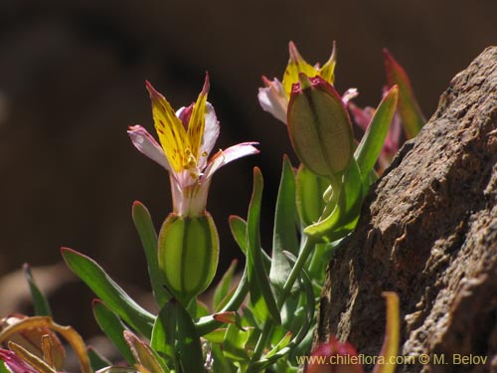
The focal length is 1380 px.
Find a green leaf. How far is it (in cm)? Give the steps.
Location: (256, 259)
Edges: (254, 169), (264, 320)
Span in pixels = √((264 - 254)² + (320 - 169)²) = 151 px
Physical span ≈ 3.0 cm
Distance = focal length × physical span / span in pixels = 1380 × 3.0 / 151 = 27.4 cm
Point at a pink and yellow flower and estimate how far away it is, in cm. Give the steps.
Location: (187, 148)
Edges: (149, 83), (203, 213)
Span in pixels = √((203 - 149)² + (213 - 83)²) = 141 px
Physical span ≈ 2.8 cm
Distance = focal length × physical span / span in pixels = 1380 × 2.8 / 141 = 27.4 cm
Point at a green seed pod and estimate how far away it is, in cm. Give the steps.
Location: (319, 126)
Edges: (304, 75), (333, 174)
Span in pixels = √((333 - 304)² + (174 - 75)²) = 103 px
Physical span ≈ 2.0 cm
Distance = focal length × physical span / span in pixels = 1380 × 2.0 / 103 = 26.8 cm
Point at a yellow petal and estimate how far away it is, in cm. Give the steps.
Location: (169, 129)
Edges: (148, 82), (182, 167)
Span in pixels = √((182 - 148)² + (167 - 82)²) = 92 px
Physical span ≈ 1.8 cm
Distance = focal length × physical span / span in pixels = 1380 × 1.8 / 92 = 27.0 cm
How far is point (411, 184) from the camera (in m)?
0.262
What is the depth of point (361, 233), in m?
0.270
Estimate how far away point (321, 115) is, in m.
0.261
